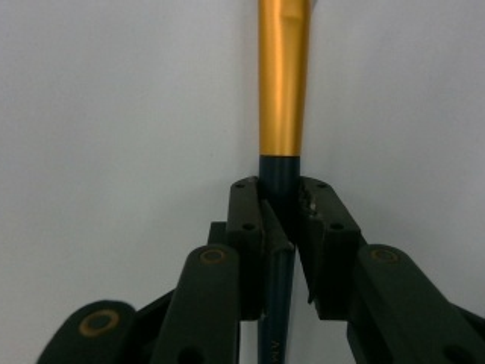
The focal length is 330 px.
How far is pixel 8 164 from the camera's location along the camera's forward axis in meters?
0.120

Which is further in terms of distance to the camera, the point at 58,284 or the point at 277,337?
the point at 58,284

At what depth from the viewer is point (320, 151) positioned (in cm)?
11.4

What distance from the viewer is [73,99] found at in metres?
0.116

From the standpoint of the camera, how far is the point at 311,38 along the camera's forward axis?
0.357 feet

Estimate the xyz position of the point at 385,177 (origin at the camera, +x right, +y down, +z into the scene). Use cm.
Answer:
(5.0, -0.2, 11.4)

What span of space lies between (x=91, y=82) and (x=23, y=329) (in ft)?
0.322

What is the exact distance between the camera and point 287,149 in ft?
0.294

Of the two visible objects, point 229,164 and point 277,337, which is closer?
point 277,337

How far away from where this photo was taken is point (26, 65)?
11.5 cm

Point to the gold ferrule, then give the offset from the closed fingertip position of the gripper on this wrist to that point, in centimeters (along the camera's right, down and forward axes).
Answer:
(283, 75), offset (-0.2, -3.5, -2.8)

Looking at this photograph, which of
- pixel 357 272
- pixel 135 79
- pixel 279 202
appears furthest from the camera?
pixel 135 79

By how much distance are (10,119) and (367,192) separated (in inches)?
5.08

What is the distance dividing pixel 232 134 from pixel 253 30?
0.115 ft

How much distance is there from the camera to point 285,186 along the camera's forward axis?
0.092m

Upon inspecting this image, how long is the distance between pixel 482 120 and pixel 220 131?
9.0cm

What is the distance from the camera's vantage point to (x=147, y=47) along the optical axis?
11.2 cm

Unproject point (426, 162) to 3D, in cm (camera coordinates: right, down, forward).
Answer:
(6.4, -0.7, 11.3)
